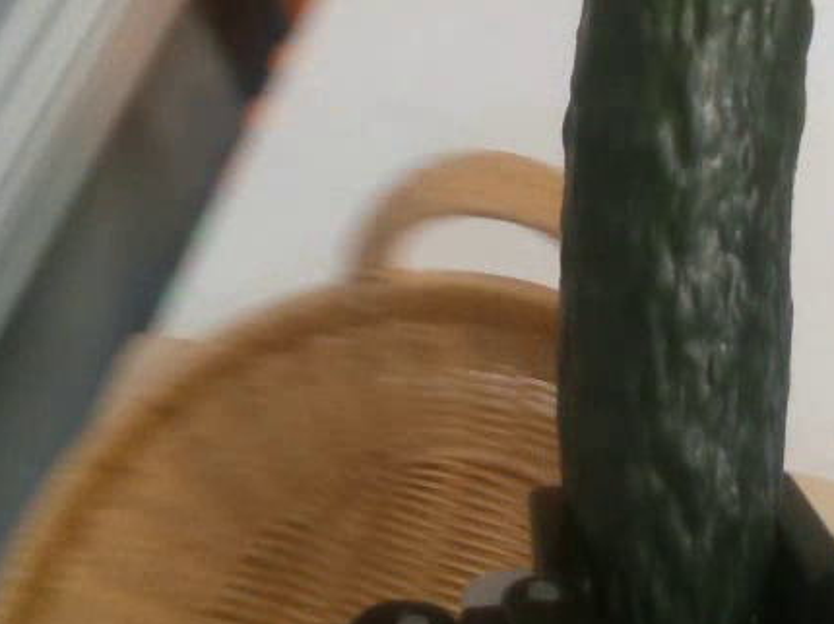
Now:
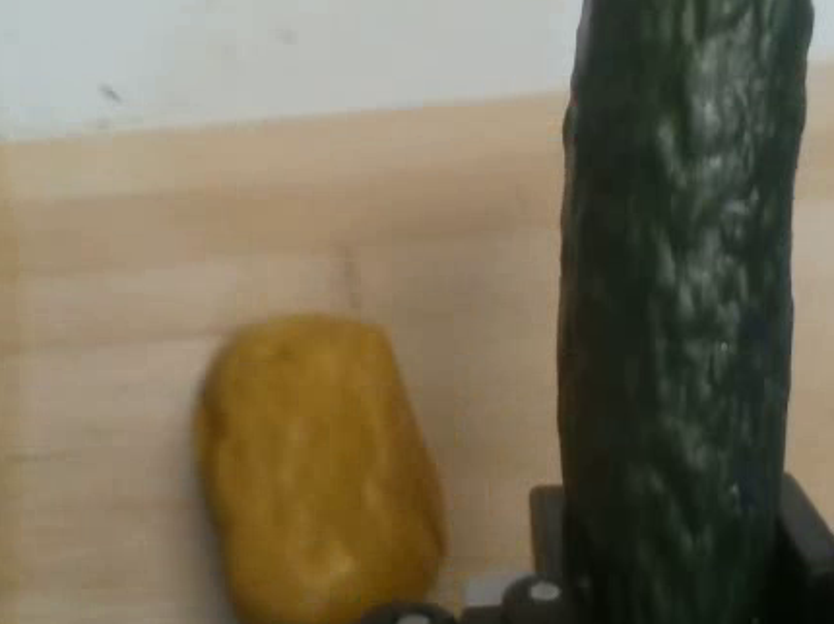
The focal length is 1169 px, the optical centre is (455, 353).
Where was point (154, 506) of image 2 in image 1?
out of view
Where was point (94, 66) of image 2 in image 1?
out of view
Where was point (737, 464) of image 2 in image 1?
moved
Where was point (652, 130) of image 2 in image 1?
moved
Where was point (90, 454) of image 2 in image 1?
out of view
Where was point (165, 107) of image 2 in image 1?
out of view
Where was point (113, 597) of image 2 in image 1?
out of view
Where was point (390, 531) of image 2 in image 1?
out of view
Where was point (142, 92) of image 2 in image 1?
out of view
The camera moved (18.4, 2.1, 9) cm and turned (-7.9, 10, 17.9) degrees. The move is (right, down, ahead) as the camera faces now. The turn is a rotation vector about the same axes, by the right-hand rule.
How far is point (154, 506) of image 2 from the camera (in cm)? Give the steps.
In image 1: out of view, so can't triangulate
Depth by eye ≈ 33.9 cm
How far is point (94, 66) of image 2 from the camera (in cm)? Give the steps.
In image 1: out of view, so can't triangulate
Depth by eye ≈ 39.2 cm
